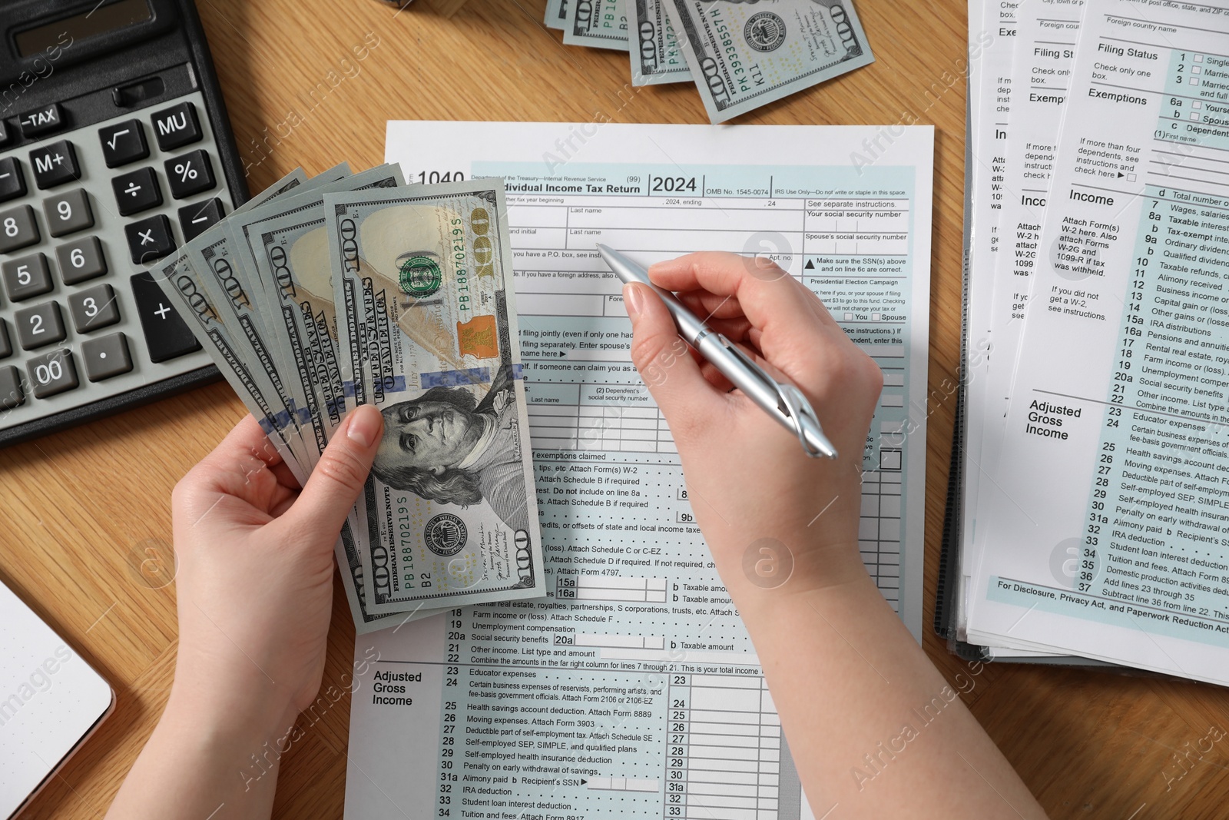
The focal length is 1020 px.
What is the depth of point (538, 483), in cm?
40.3
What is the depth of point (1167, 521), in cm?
38.4
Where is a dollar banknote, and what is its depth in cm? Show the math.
Pixel: (317, 343)
Edge pixels: (295, 199), (366, 631)
Apparent size = √((366 − 295)² + (631 − 199)²) = 438 px
Physical size ≈ 16.8 cm
Distance = focal length × physical size / apparent size = 1020 × 16.8 / 438 = 39.1 cm
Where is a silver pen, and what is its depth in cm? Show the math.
Pixel: (735, 363)
Edge pixels: (600, 245), (836, 454)
Apparent size = √((836 − 600)² + (454 − 245)²) = 315 px
Physical size ≈ 10.6 cm
Distance = focal length × physical size / apparent size = 1020 × 10.6 / 315 = 34.3 cm
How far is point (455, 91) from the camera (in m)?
0.416
